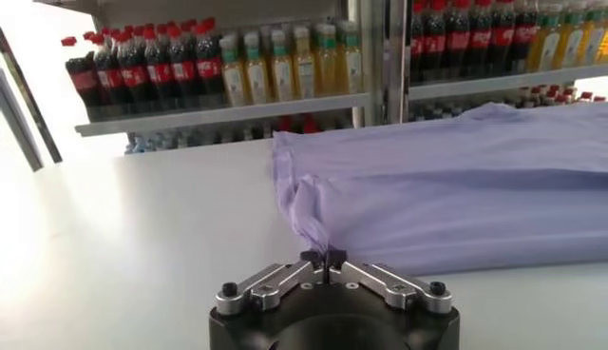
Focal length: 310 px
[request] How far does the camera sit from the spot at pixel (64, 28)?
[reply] Maybe 53.3 inches.
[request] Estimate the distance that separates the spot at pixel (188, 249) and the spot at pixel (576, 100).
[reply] roughly 55.7 inches
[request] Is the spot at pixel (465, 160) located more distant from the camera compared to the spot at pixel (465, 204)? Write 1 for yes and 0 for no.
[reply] 1
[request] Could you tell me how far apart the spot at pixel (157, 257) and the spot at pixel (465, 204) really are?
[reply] It comes to 10.8 inches.
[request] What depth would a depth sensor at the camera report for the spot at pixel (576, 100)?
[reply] Its depth is about 44.0 inches.
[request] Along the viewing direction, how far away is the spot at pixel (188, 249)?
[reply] It's roughly 10.3 inches from the lens.
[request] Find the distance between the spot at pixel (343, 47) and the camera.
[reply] About 37.2 inches.
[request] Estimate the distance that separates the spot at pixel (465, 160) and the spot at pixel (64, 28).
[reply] It's about 67.5 inches.
